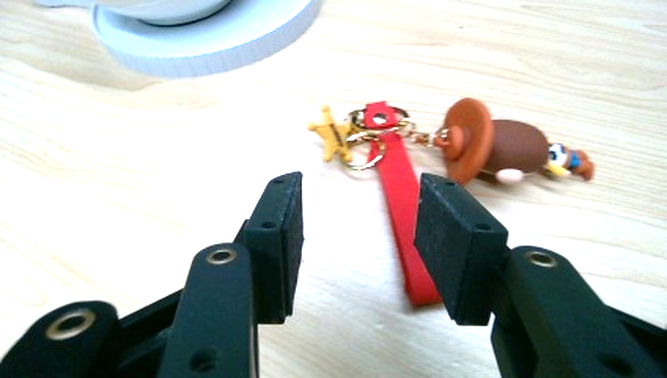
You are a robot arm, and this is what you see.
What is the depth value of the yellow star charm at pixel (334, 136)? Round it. around 17 centimeters
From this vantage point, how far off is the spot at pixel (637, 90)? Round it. around 19 centimeters
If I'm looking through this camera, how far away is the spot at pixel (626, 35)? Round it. around 22 centimeters
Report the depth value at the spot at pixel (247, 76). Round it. around 22 centimeters
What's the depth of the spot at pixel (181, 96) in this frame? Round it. around 21 centimeters
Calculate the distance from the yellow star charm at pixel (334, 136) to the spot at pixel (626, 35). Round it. around 21 centimeters
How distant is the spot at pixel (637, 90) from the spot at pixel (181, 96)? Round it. around 27 centimeters
